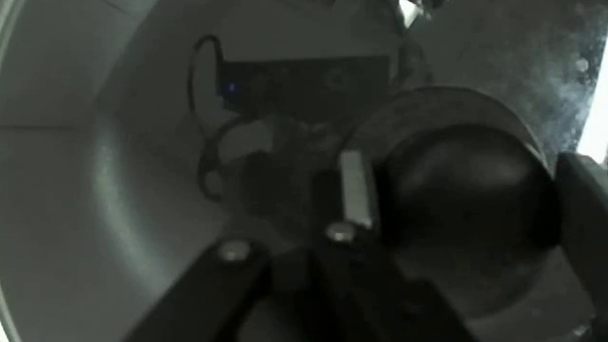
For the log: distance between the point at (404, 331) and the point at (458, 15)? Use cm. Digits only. 14.7
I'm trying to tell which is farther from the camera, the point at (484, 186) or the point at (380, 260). point at (484, 186)
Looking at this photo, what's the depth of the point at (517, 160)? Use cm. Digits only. 15.8
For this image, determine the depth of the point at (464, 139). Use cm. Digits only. 15.9
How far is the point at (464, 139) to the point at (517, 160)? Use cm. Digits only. 1.3
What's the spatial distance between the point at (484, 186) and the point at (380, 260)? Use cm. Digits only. 4.9
